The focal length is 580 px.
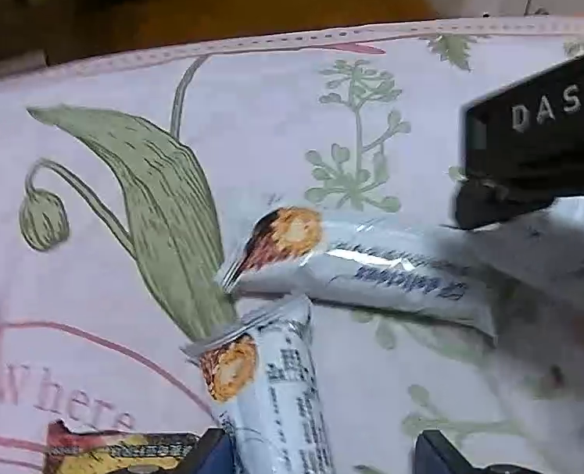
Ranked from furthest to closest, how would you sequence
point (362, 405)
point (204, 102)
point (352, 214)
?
point (204, 102) → point (352, 214) → point (362, 405)

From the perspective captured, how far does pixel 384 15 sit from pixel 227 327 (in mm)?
1213

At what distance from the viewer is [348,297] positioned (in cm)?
20.2

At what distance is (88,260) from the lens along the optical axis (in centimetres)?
23.1

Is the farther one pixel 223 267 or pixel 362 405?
pixel 223 267

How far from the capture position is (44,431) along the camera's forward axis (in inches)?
7.26

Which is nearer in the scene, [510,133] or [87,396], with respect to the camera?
[510,133]

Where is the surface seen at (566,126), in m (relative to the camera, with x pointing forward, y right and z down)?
(0.117, 0.059, -0.026)

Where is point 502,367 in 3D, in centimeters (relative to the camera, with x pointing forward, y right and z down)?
(19.1, 7.3, 4.4)

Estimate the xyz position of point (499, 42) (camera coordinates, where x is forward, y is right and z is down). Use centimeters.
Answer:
(33.9, 12.8, -12.6)

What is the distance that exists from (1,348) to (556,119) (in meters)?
0.204

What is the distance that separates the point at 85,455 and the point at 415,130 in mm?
204

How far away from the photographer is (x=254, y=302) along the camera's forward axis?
20.9 centimetres

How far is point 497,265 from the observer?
19.2cm

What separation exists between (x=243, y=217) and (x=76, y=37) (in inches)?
47.08

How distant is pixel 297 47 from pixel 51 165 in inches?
6.36

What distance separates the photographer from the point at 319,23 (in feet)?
4.051

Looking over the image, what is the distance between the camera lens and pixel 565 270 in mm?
181

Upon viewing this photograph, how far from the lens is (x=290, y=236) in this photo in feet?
0.673

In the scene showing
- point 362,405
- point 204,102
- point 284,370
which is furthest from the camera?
point 204,102

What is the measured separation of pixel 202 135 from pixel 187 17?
1.111 meters

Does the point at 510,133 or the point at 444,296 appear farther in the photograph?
the point at 444,296

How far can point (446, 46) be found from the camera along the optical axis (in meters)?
0.334
